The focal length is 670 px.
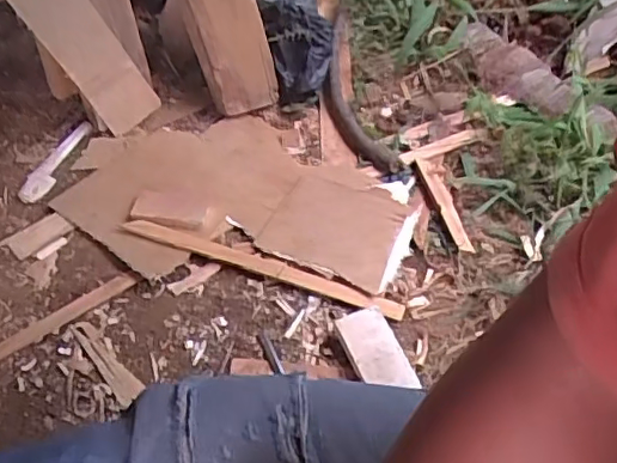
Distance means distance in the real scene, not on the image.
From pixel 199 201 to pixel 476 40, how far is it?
617mm

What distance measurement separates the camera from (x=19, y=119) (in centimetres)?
112.3

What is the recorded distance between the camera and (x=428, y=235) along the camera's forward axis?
934mm

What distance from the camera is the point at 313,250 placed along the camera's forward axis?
0.926 meters

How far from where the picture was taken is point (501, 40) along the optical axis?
123.8cm

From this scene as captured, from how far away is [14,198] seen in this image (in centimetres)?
100.7

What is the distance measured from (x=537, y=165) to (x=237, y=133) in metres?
0.465

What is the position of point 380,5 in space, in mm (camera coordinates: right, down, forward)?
(133, -420, 1235)

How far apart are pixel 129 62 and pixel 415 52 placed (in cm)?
50.4

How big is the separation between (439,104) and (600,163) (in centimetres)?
28.1

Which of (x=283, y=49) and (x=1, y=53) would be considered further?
(x=1, y=53)

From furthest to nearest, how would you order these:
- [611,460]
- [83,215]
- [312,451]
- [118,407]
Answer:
1. [83,215]
2. [118,407]
3. [312,451]
4. [611,460]

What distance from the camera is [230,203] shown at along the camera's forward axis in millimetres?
996

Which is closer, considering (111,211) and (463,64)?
(111,211)

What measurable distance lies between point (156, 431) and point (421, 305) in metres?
0.437

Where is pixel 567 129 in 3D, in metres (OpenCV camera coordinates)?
(0.369, -0.146, 0.974)

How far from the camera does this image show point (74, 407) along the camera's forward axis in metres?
0.801

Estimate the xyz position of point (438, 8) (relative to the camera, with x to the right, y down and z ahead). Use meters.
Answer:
(0.243, -0.420, 1.262)

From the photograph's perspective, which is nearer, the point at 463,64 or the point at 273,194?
the point at 273,194

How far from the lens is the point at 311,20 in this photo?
3.777ft

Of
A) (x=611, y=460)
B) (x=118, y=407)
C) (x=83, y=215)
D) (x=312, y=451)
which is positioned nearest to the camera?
(x=611, y=460)

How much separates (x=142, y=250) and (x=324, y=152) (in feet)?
1.108

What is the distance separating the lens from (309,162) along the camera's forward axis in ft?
3.521
